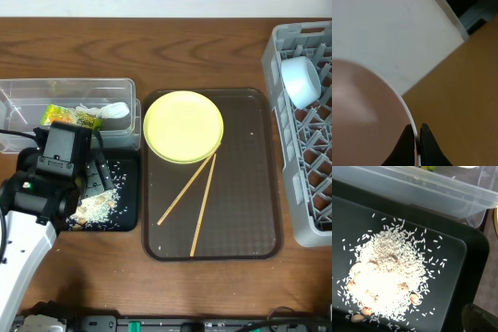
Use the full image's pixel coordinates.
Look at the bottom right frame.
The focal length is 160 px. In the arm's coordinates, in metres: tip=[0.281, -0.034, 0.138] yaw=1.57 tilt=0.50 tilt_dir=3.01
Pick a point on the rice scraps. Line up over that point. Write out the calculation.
Rice scraps: pixel (388, 275)
Going straight down, the gripper lands at: (386, 282)
Gap right in the image ≈ 0.002 m
Gap up in the image ≈ 0.010 m
Image right, in the arm's axes = (cos(yaw), sin(yaw)) = (cos(1.57), sin(1.57)) = (0.001, 1.000)
Image up, in the arm's axes = (-sin(yaw), cos(yaw)) = (-1.000, 0.001)
Move = gap right × image right + gap up × image up = 0.002 × (0.001, 1.000) + 0.010 × (-1.000, 0.001) = (-0.010, 0.002) m
Target = tip + move = (0.281, -0.034) + (-0.010, 0.002) = (0.271, -0.032) m
Length of the move = √((-0.010)² + 0.002²) = 0.010 m
Already lined up (within 0.02 m)? 0.010 < 0.02, so yes
